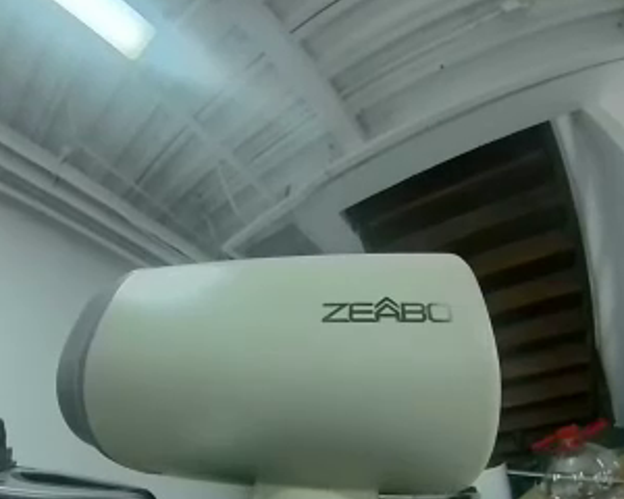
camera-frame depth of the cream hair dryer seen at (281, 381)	69 millimetres.
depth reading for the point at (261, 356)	73 millimetres.
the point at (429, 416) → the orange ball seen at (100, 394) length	Not in view.
